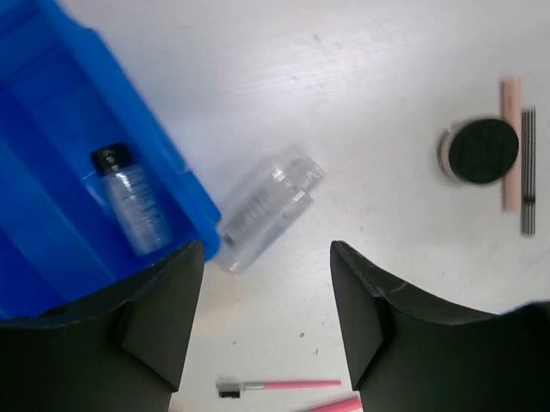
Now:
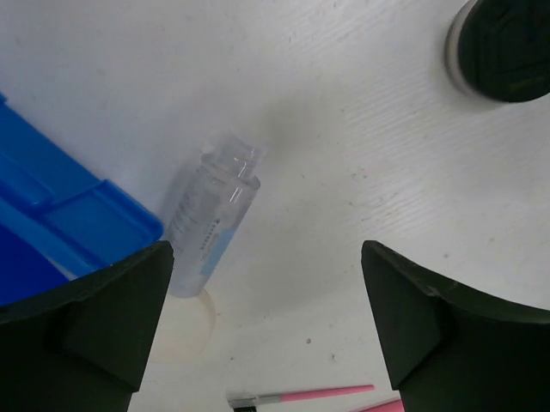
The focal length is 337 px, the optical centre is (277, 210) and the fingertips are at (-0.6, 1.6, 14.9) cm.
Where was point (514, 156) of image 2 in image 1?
[465, 218]
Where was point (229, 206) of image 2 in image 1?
[293, 207]
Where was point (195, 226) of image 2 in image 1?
[266, 215]
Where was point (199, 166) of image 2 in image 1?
[274, 173]
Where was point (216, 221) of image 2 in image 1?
[282, 215]
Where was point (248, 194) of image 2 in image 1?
[307, 202]
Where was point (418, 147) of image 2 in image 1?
[412, 200]
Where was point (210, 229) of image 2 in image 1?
[276, 221]
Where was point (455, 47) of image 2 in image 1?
[448, 145]
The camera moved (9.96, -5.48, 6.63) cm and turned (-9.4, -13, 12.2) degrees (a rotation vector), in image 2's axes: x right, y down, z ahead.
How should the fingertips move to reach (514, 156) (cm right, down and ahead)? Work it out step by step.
Same point in image 1: (465, 218)
Lens distortion: small
With the camera's turn undone = (465, 218) rotated by (9.4, 13, -12.2) degrees = (578, 101)
Shift in x = 578 − 514 = 64 px
Pixels from centre = 578 − 277 = 301 px
Depth = (focal length × move right − pixels from centre × move ahead) / shift = (337 × 9.96 − 301 × 6.63) / 64 = (3356.52 − 1995.63) / 64 = 1360.89 / 64 = 21.3 cm
Right of the camera ≈ 15.2 cm
Down from the camera ≈ -3.5 cm
Offset = (right, down, depth) − fingertips = (15.2, -3.5, 21.3) − (-0.6, 1.6, 14.9) = (15.8, -5.1, 6.4) cm
If I closed now, would that point be between the fingertips? no
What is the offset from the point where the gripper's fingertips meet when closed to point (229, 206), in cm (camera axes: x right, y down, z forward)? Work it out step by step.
Same point in image 1: (293, 207)
Lens distortion: small
With the camera's turn undone = (293, 207) rotated by (9.4, 13, -12.2) degrees = (365, 138)
Shift in x = 365 − 229 = 136 px
Pixels from centre = 365 − 277 = 88 px
Depth = (focal length × move right − pixels from centre × move ahead) / shift = (337 × 9.96 − 88 × 6.63) / 136 = (3356.52 − 583.44) / 136 = 2773.08 / 136 = 20.4 cm
Right of the camera = (x − centre x) × depth / focal length = (229 − 277) × 20.4 / 337 = -2.9 cm
Down from the camera = (y − centre y) × depth / focal length = (206 − 210) × 20.4 / 337 = -0.2 cm
Offset = (right, down, depth) − fingertips = (-2.9, -0.2, 20.4) − (-0.6, 1.6, 14.9) = (-2.3, -1.8, 5.5) cm
If I closed now, would that point be between the fingertips? no
